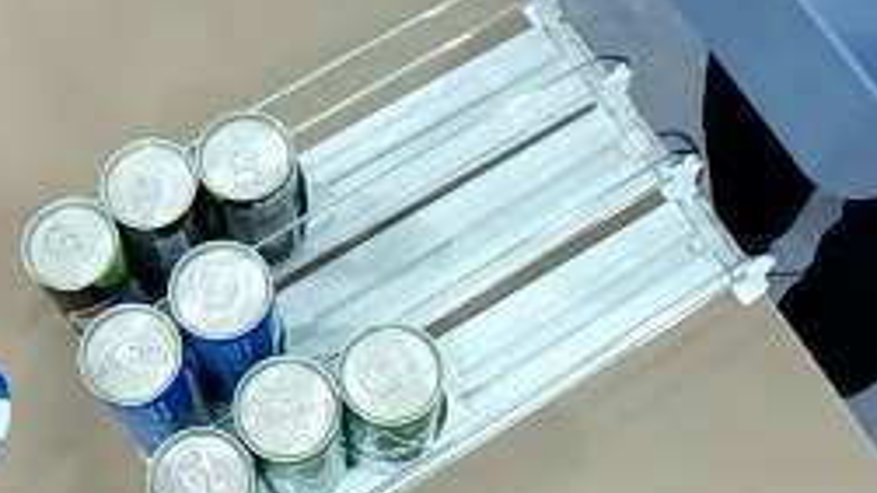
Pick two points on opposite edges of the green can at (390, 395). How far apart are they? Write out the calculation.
Actual size: about 4.8 cm
Edges: (344, 395), (445, 395)
Size in pixels = 445 - 344 = 101 px
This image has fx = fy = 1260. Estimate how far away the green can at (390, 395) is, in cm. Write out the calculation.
Depth = focal length * actual size / size in pixels = 1260 * 4.8 / 101 = 59.9 cm
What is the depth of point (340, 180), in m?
0.778
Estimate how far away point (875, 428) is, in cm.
164.7
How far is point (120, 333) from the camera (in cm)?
60.4
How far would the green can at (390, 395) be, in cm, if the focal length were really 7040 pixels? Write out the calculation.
Depth = focal length * actual size / size in pixels = 7040 * 4.8 / 101 = 334.6 cm
